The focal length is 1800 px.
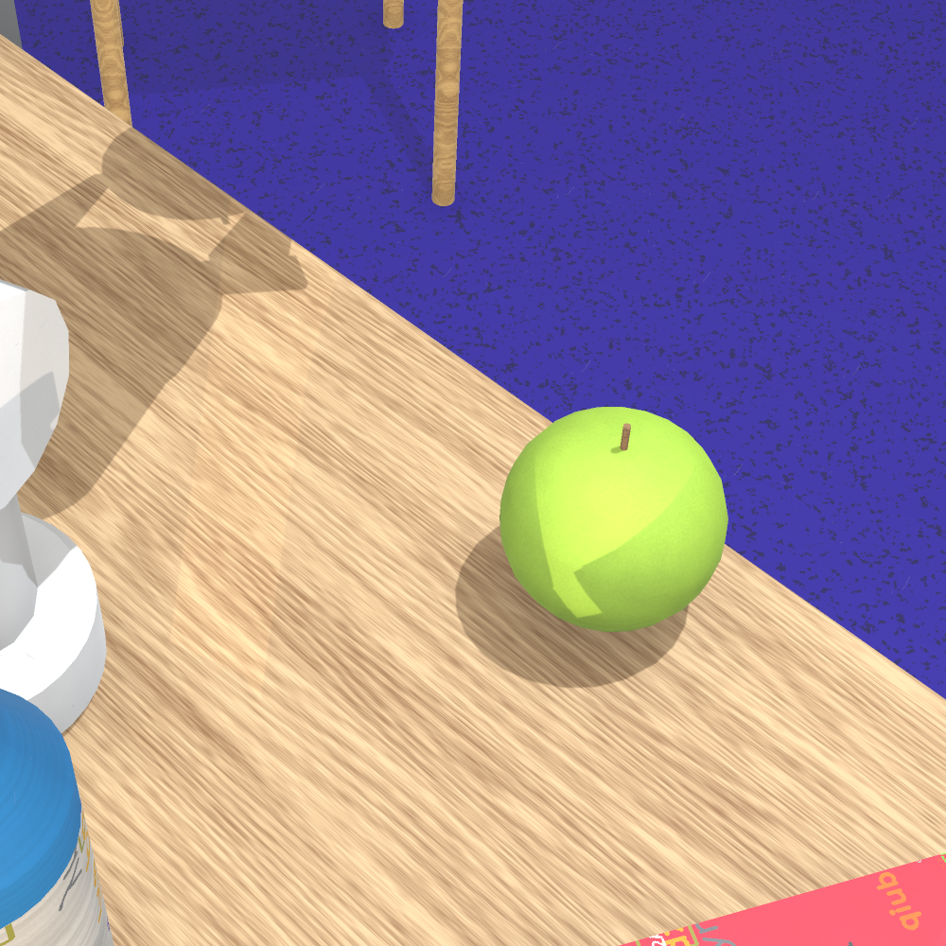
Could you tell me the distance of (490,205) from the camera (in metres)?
2.22

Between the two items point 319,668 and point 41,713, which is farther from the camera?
point 319,668

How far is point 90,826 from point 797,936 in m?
0.22

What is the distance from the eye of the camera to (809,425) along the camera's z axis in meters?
1.99

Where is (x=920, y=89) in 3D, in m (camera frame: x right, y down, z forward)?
(0.603, -0.516, 2.417)

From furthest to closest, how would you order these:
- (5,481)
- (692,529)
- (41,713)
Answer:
(692,529) > (5,481) > (41,713)

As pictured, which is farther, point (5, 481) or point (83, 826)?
point (5, 481)

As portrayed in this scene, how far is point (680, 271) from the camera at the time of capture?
7.062 feet

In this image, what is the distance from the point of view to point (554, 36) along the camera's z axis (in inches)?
97.03

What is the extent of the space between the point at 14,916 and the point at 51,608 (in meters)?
0.15

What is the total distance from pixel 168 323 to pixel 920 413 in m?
1.44

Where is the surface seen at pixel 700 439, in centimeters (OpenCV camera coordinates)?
(24.9, -3.7, 196.9)

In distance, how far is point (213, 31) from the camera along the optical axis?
96.04 inches

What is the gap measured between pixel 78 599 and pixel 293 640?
7.6 cm

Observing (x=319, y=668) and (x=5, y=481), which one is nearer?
(x=5, y=481)

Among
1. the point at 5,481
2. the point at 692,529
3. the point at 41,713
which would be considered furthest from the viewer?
the point at 692,529

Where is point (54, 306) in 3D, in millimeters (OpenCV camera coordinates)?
(-115, -45, 492)

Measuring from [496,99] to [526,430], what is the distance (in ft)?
5.75

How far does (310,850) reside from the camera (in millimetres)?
556

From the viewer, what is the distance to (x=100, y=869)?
54.8cm

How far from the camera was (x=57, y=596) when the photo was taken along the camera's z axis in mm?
573

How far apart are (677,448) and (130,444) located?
0.21 metres

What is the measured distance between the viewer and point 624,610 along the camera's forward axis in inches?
22.85
